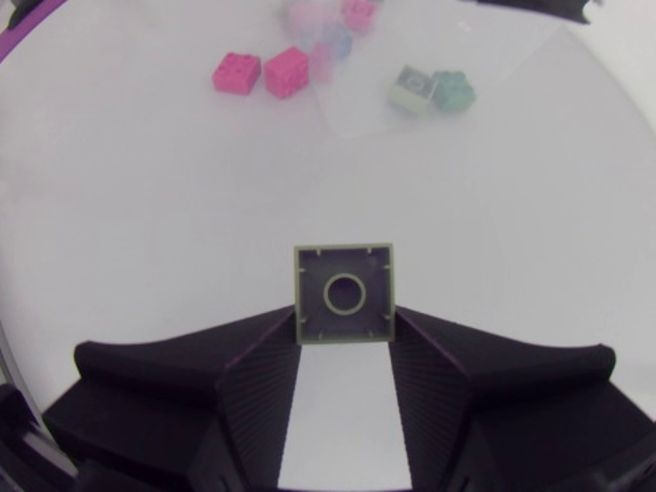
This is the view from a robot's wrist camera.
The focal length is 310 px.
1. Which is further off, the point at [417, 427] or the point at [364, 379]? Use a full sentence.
Looking at the point at [417, 427] and the point at [364, 379], the one further back is the point at [364, 379].
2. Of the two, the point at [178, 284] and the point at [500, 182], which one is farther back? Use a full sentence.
Of the point at [178, 284] and the point at [500, 182], the more remote from the camera is the point at [500, 182].
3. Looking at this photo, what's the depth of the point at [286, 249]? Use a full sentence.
The camera is separated from the point at [286, 249] by 20.6 cm.
